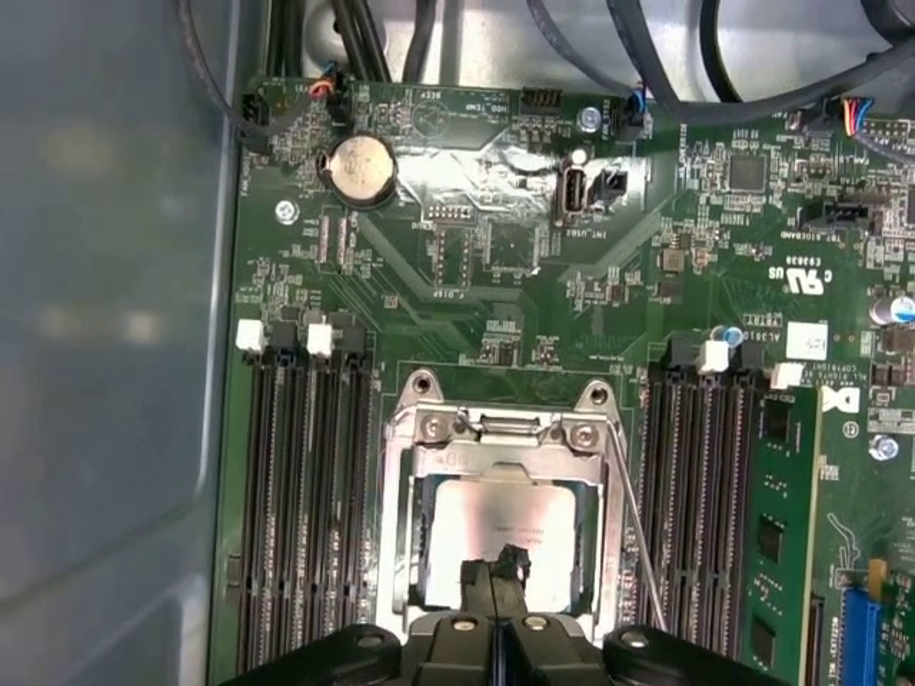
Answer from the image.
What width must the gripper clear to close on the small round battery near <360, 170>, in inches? Around 0.9 in, I'd say.
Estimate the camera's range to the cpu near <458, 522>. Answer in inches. Around 6.8 in.
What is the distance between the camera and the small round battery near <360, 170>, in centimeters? 17.6 cm, roughly.
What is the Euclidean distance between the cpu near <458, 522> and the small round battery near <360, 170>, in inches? The distance is about 4.4 in.
